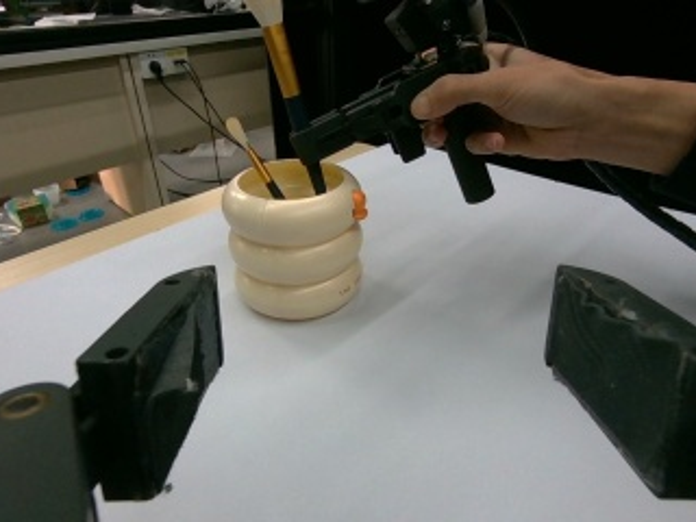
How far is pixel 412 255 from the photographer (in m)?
0.45

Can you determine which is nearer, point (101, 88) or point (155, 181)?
point (101, 88)

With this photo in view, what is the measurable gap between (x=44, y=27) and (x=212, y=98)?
56.4cm

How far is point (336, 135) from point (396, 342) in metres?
0.15

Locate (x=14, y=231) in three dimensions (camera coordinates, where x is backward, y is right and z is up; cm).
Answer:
(-190.1, -135.5, 11.9)

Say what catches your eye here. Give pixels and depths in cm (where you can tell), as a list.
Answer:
- smaller gold-handled brush [251,157]
- cream ribbed holder [290,244]: 32.2 cm
- makeup brush [288,77]: 32.1 cm

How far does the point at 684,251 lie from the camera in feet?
1.44

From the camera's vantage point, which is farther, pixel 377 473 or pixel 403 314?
pixel 403 314

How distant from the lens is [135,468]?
0.07 meters

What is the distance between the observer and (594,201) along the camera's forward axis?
1.769ft

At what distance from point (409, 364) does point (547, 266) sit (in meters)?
0.18

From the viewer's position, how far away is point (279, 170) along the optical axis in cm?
38.2

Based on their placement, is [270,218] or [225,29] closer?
[270,218]

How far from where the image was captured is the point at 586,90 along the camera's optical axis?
0.28 meters

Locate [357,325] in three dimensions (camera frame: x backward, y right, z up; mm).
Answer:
(-360, 8, -49)

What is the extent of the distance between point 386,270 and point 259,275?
12.6cm

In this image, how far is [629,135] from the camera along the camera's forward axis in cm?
29.1

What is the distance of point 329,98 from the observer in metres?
1.49
